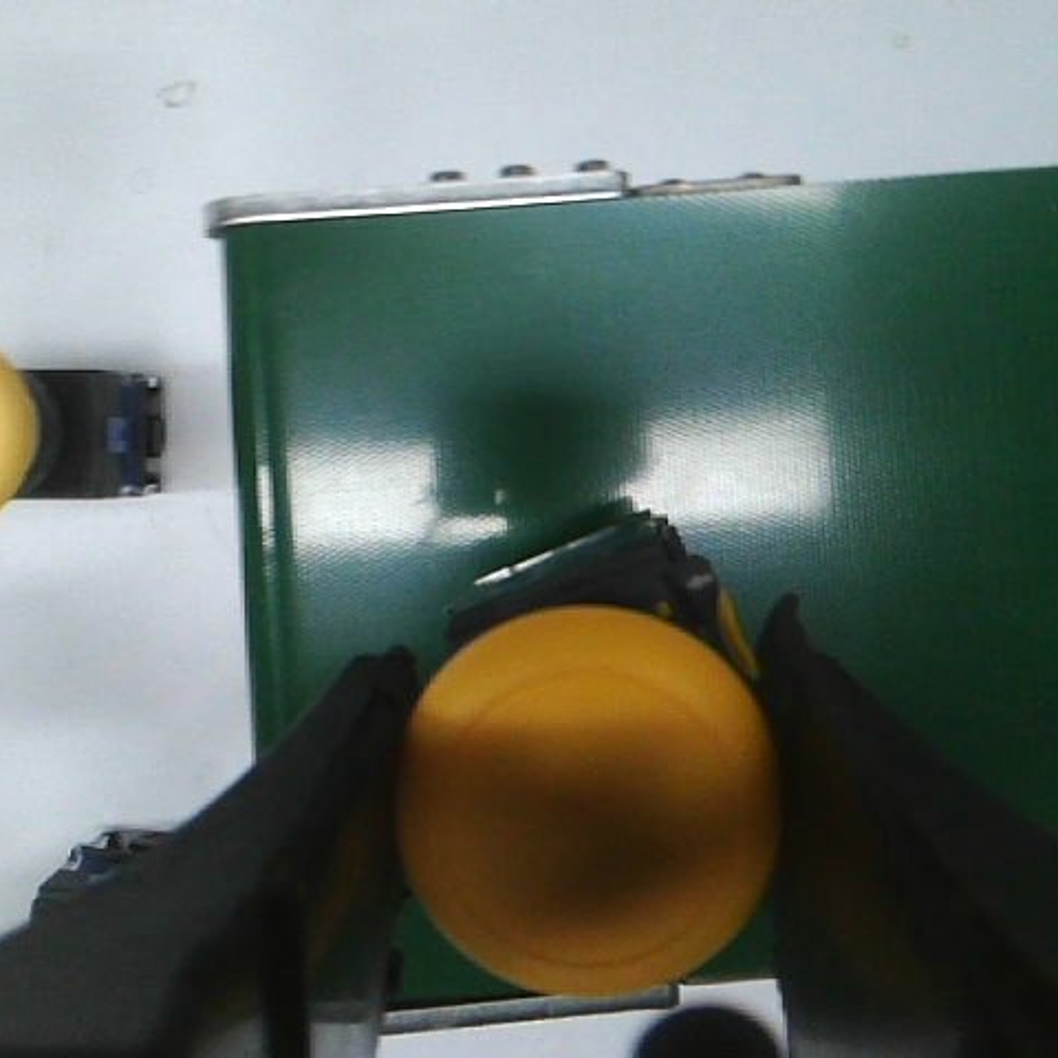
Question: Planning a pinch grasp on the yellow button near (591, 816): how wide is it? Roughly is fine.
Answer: Maybe 4 cm.

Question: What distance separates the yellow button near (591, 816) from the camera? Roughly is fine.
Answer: Roughly 11 cm from the viewpoint.

